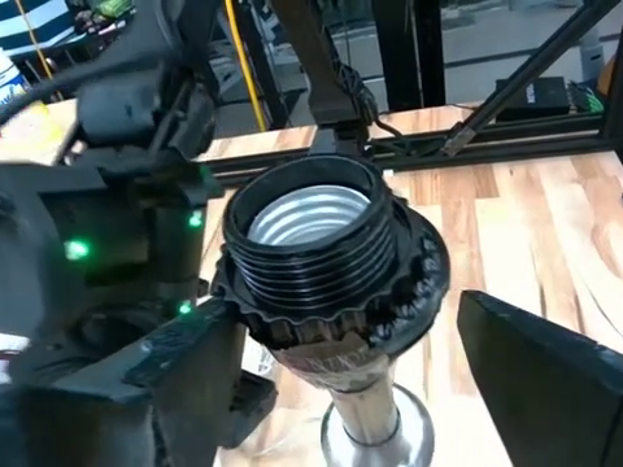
- the point at [470, 73] camera range: 8 feet
- depth of the point at [14, 29]: 6 feet
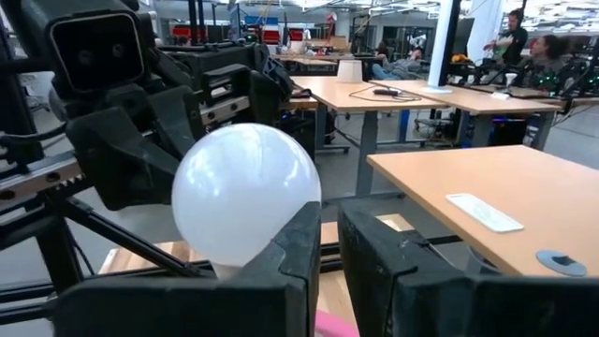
- the point at [543, 136] camera range: 9 feet
- depth of the point at [531, 122]: 9 feet
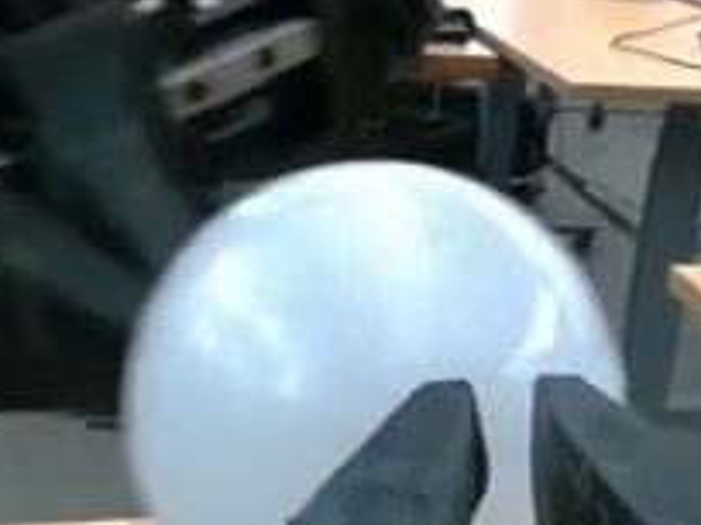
- the point at [668, 327] camera range: 7 feet
- depth of the point at [678, 279]: 4 feet
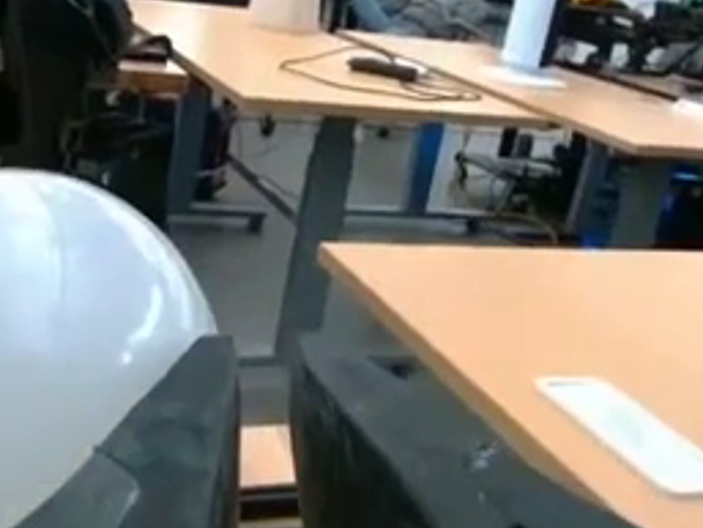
- the point at [203, 168] camera range: 11 feet
- depth of the point at [693, 225]: 10 feet
